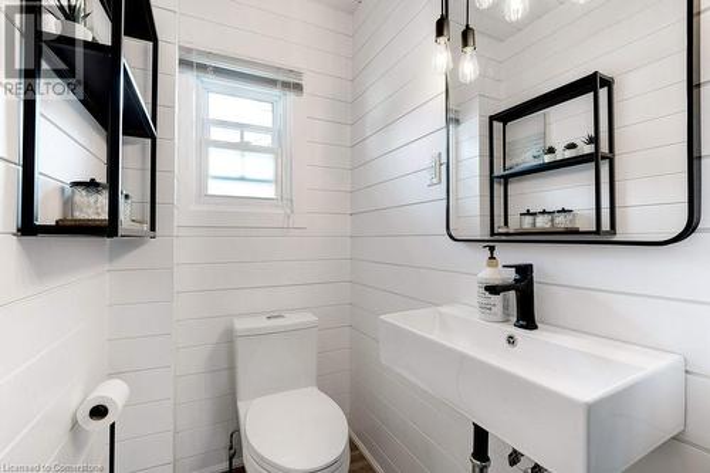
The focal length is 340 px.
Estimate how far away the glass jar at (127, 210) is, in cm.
107.3
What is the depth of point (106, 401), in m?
1.021
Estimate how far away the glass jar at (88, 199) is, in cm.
88.2
